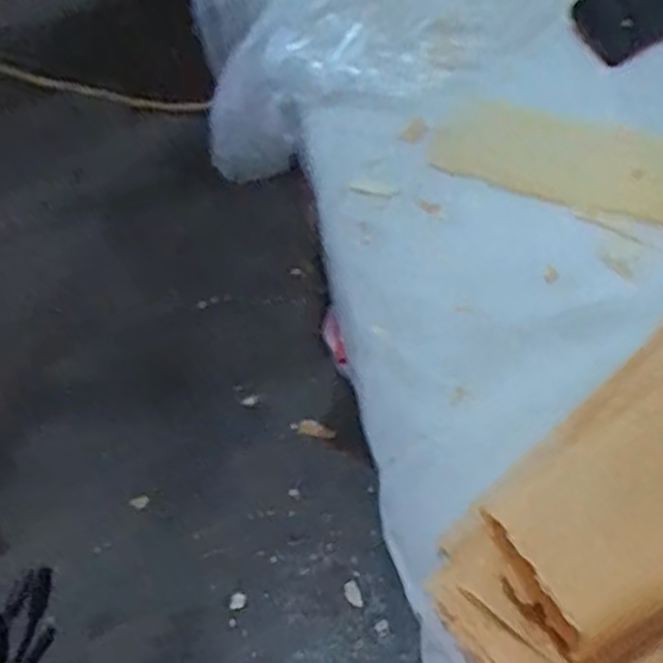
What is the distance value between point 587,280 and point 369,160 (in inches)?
8.83

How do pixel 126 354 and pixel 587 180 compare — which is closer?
pixel 587 180

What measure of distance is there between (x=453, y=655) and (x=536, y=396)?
0.690 feet

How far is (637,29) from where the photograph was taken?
776 mm

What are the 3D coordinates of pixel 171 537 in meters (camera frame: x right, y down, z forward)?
(-0.239, 0.310, 1.192)

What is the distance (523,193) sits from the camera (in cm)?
67.5

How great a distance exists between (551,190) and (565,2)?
0.871 ft

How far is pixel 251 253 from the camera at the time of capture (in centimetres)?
131.2

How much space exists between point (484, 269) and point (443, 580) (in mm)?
265

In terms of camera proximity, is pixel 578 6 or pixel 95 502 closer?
pixel 578 6

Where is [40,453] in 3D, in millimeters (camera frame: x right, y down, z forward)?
(-442, 192, 1265)

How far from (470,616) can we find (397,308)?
0.272m

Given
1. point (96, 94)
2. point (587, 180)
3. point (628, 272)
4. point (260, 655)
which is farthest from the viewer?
point (96, 94)

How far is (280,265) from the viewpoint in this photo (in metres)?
1.330

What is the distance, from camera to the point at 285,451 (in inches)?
48.90

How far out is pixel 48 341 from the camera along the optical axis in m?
1.410

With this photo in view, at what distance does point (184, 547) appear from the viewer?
1.176 m

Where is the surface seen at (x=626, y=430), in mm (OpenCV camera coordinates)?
(183, 61, 465)

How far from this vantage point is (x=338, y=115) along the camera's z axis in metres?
0.762

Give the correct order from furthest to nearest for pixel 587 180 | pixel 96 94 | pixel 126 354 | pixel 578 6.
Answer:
1. pixel 96 94
2. pixel 126 354
3. pixel 578 6
4. pixel 587 180

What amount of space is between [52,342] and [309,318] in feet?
1.427

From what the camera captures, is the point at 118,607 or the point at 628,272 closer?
the point at 628,272

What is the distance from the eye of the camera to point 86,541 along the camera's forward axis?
123.7 centimetres
